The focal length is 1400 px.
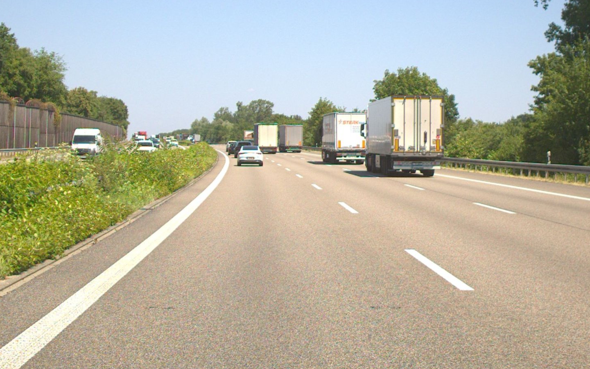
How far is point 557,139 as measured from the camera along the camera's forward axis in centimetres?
7646

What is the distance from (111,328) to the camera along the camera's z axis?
472 inches

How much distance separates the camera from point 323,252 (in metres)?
20.6

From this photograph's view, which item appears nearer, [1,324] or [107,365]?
[107,365]

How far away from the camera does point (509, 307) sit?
45.1 feet

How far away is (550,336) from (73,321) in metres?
4.16

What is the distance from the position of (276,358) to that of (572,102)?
64079 mm

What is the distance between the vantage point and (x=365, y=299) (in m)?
14.5

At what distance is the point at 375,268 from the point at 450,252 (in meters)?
2.94

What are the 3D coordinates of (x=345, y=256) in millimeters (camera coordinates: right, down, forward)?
(723, 1016, 20033)

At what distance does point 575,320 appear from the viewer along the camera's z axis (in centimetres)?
1274

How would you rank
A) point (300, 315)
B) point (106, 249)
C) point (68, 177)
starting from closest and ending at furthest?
point (300, 315) < point (106, 249) < point (68, 177)

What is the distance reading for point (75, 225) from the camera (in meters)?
21.7

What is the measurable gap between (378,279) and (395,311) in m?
3.19

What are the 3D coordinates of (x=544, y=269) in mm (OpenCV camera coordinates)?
(3211, 1085, 18028)

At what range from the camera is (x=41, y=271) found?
17577 millimetres

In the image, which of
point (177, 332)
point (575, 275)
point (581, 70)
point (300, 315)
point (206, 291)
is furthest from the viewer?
point (581, 70)

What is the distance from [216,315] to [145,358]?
2.59 meters

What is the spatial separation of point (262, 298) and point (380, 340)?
10.7ft

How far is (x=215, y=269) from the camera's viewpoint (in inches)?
703

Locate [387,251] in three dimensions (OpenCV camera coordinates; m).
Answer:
(1.39, 0.99, 20.93)

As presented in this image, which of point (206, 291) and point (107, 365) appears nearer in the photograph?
point (107, 365)

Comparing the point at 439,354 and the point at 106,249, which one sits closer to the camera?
the point at 439,354
